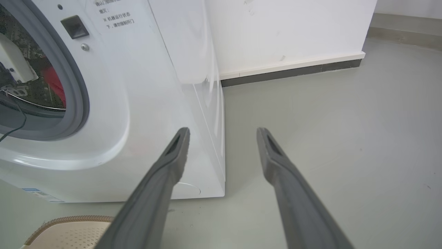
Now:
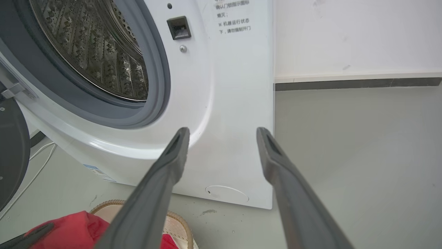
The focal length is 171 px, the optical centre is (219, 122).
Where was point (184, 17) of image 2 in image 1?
[77, 16]
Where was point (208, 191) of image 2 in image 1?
hidden
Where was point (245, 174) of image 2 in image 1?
[187, 165]
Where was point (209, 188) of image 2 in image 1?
hidden
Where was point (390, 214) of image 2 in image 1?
[326, 180]
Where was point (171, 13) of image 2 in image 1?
[63, 14]
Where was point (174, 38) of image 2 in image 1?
[72, 37]
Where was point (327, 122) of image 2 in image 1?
[270, 110]
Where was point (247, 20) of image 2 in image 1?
[128, 13]
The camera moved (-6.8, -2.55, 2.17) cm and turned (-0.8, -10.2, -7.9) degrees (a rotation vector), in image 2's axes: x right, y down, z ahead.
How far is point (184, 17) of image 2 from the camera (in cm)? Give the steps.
Match in image 1: (77, 16)
Lens distortion: too large to triangulate
Depth by eye: about 17.9 cm
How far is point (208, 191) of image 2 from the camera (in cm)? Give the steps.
Match in image 1: hidden, so can't triangulate
Depth by eye: about 45.6 cm
